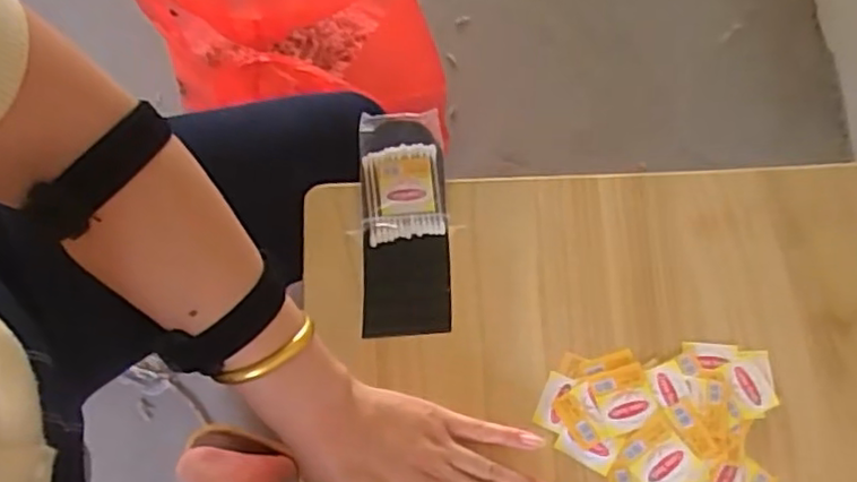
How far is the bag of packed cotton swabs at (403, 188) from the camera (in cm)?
54.8
